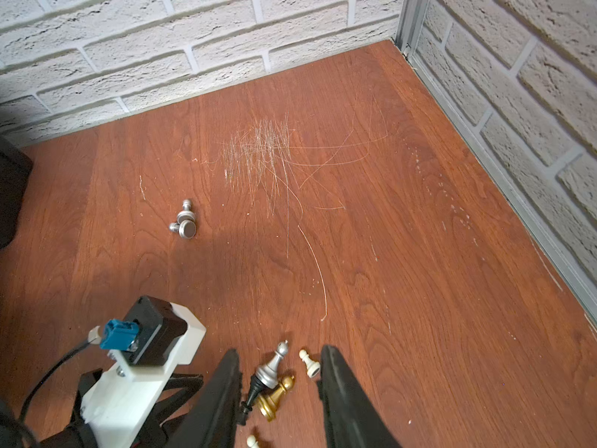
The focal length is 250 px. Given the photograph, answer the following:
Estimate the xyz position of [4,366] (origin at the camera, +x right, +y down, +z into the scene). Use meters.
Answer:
(-0.364, 0.165, 0.290)

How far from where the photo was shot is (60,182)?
0.42 meters

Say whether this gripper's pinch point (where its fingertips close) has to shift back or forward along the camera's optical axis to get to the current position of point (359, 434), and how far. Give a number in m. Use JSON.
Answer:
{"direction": "back", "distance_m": 0.036}

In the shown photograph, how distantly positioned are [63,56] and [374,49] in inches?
21.32

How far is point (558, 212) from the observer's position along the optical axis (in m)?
0.33

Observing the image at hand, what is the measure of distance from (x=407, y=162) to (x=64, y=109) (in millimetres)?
614

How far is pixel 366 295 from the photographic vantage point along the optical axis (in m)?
0.29

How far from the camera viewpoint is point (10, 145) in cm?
40.9

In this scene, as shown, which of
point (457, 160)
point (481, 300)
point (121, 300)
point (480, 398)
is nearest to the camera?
point (480, 398)

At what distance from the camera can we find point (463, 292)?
287 mm

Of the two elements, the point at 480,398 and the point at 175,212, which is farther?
the point at 175,212

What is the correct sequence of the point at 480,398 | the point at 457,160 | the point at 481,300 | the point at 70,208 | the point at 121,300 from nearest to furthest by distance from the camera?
the point at 480,398 < the point at 481,300 < the point at 121,300 < the point at 457,160 < the point at 70,208

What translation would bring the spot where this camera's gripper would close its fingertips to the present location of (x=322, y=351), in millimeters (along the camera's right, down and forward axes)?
(14, -6, -2)

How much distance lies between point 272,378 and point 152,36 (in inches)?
20.42

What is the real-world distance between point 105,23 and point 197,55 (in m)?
0.14

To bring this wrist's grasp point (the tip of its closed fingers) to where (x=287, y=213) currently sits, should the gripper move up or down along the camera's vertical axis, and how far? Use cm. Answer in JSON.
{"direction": "up", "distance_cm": 6.3}

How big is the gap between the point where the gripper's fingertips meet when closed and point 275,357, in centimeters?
18.1

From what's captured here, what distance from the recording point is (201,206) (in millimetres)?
364

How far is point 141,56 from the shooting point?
0.42 metres

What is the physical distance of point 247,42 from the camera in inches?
18.03

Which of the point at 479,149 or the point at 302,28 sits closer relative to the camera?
the point at 479,149

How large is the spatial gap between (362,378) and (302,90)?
16.48 inches

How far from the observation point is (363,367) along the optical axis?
0.859 ft

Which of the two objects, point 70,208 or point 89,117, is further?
point 89,117

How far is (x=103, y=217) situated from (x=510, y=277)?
54.5 centimetres

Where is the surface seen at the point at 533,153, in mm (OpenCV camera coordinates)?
(301, -85, 341)

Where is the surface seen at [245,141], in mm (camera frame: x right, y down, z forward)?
(-89, -127, 409)
